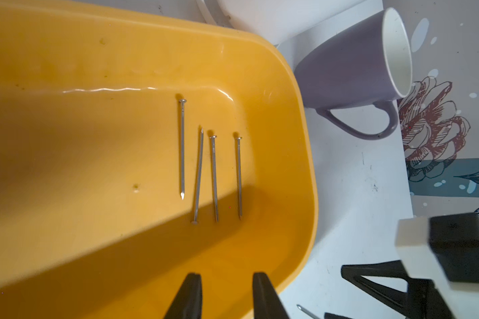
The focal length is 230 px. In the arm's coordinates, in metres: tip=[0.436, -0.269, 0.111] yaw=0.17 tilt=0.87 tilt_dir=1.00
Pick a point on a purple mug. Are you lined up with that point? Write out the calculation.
Purple mug: at (346, 72)
Where the gripper would land, going straight down: (153, 241)
Offset right in the image ≈ 0.161 m
Offset up in the image ≈ 0.141 m
Image right, in the arm's axes = (cos(yaw), sin(yaw)) = (cos(0.17), sin(0.17)) = (0.986, 0.169)
Image up, in the arm's axes = (-sin(yaw), cos(yaw)) = (-0.169, 0.986)
Move = offset right × image right + offset up × image up = 0.161 × (0.986, 0.169) + 0.141 × (-0.169, 0.986) = (0.135, 0.166) m
Goal = tip + move = (0.436, -0.269) + (0.135, 0.166) = (0.571, -0.103) m
Distance to move = √(0.135² + 0.166²) = 0.214 m
Lined up (within 0.02 m)? 0.214 ≥ 0.02, so no
